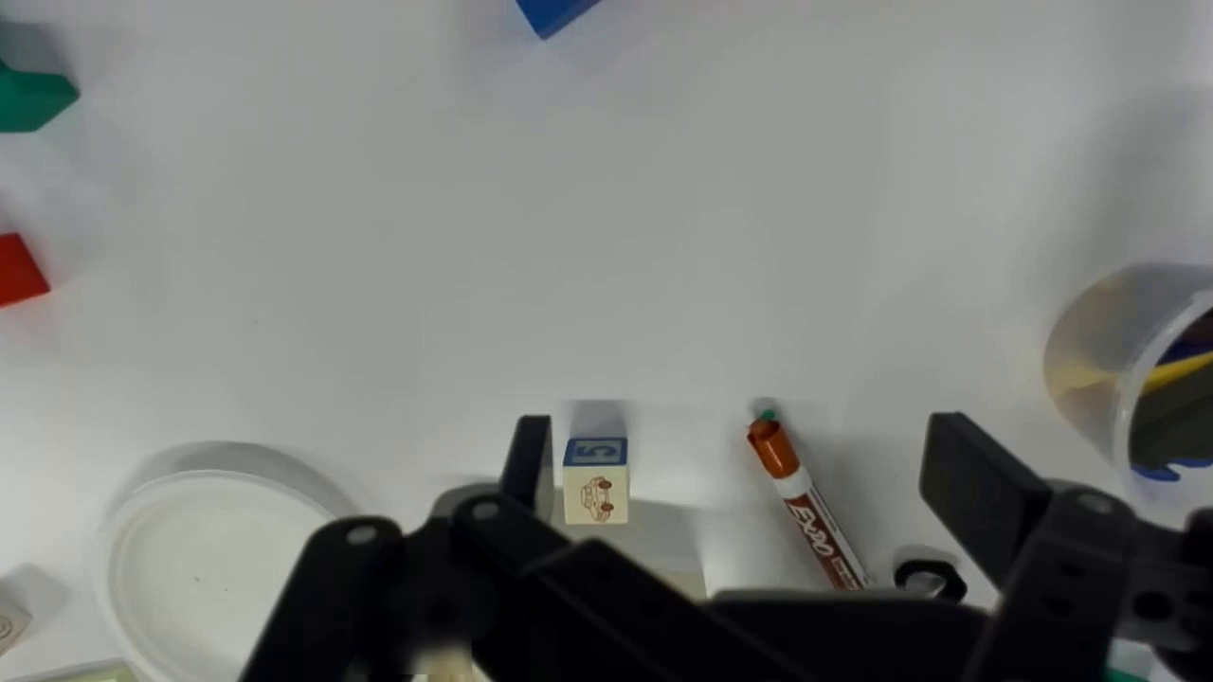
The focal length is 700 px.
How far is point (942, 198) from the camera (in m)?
0.303
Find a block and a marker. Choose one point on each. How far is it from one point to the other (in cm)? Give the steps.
Block: at (595, 456), depth ≈ 32.6 cm
Marker: at (769, 437), depth ≈ 32.3 cm
Offset in the image plane ≈ 8.1 cm
Depth offset = 32.6 - 32.3 = 0.3 cm
Total distance = √(offset in the image plane² + depth offset²) = √(8.1² + 0.3²) = 8.1 cm
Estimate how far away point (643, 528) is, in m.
0.358
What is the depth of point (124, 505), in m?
0.347
